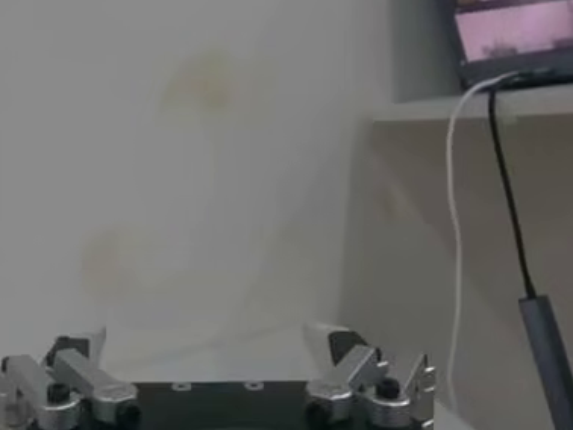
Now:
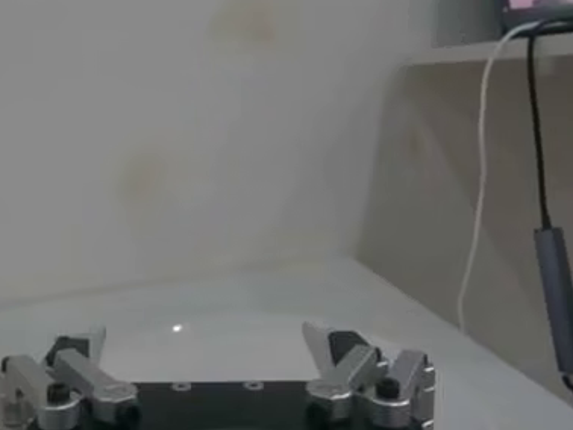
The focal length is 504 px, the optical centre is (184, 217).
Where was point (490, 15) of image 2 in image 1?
[448, 70]
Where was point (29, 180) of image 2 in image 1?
out of view
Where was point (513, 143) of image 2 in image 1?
[487, 192]
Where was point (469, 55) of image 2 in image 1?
[431, 112]
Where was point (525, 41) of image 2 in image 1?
[485, 99]
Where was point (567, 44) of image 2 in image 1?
[528, 104]
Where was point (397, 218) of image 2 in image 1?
[377, 278]
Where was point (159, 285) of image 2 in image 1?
[129, 371]
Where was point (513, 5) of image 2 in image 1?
[469, 58]
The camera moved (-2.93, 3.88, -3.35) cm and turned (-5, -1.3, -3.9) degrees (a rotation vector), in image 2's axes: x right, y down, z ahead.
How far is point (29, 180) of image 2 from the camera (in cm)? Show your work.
Same point in image 1: out of view, so can't triangulate
Depth ≈ 59.0 cm
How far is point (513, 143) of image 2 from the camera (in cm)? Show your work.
Same point in image 1: (487, 192)
Lens distortion: small
With the camera's turn undone = (487, 192) rotated by (5, 1.3, 3.9) degrees = (507, 169)
Shift in y = 169 − 143 = 26 px
Pixels from centre = 169 − 217 = -48 px
Depth = (focal length × move down − pixels from centre × move ahead) ÷ shift = (504 × 3.88 − (-48) × (-3.35)) ÷ 26 = (1955.52 − 160.8) ÷ 26 = 1794.72 ÷ 26 = 69.0 cm
